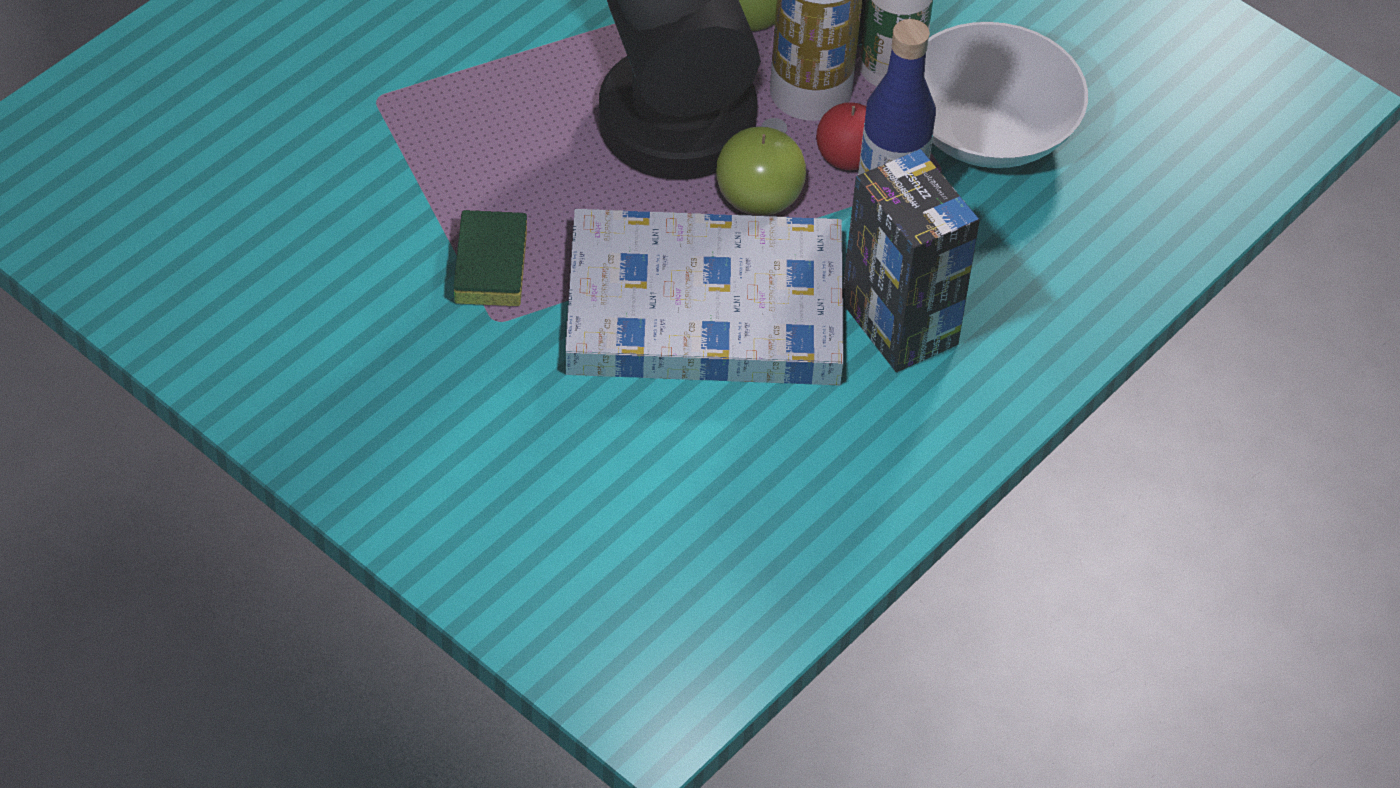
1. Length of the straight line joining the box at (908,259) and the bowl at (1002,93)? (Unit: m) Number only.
0.37
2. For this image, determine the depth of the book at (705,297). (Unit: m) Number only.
2.50
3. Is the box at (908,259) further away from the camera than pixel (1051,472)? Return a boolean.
false
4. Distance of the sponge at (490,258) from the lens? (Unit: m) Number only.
2.52
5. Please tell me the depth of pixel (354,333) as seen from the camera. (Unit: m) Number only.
2.50
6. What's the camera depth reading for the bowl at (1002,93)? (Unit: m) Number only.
2.69
